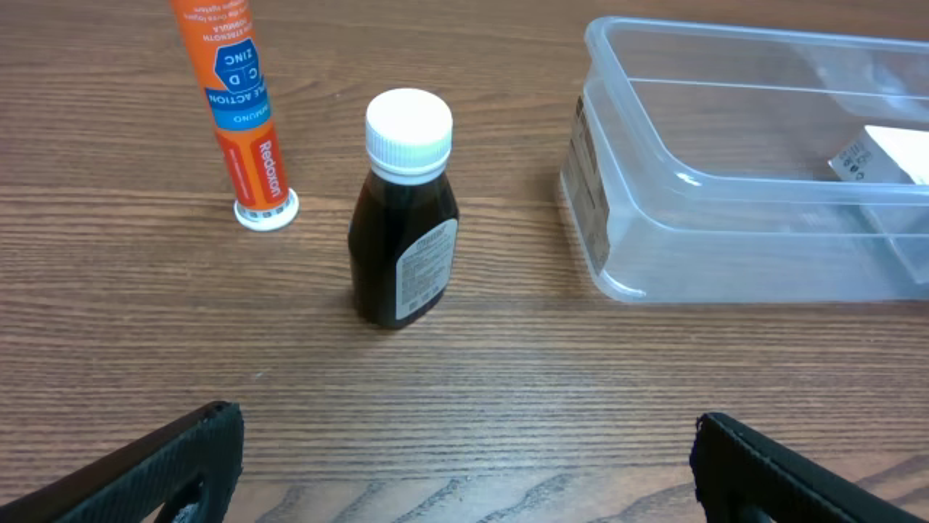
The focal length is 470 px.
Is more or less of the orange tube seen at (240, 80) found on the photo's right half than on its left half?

less

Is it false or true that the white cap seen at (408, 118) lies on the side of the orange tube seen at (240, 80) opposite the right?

false

